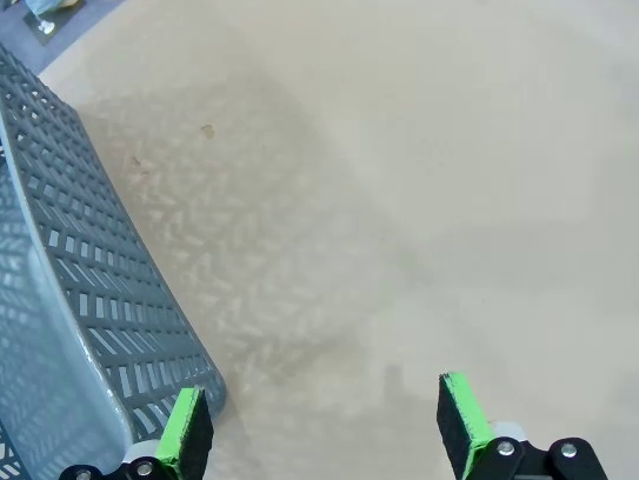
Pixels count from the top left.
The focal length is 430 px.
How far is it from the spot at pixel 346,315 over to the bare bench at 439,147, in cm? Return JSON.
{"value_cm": 12.0}
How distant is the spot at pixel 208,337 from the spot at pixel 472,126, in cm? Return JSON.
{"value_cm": 21.6}
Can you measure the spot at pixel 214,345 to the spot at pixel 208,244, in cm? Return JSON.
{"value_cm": 6.4}
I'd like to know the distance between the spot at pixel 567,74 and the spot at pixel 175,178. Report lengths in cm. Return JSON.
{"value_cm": 29.2}
